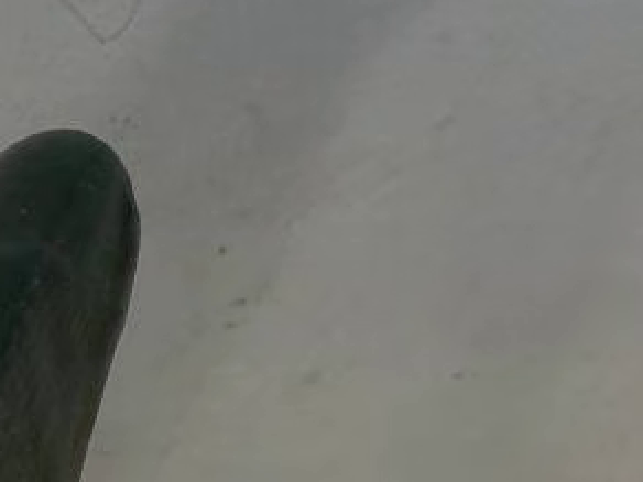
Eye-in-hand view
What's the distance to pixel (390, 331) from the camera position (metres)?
0.48
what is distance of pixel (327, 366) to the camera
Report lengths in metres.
0.49
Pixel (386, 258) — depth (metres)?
0.43
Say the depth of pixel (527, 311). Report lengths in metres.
0.50
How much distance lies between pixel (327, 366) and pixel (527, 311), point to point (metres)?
0.12
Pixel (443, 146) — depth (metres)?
0.38
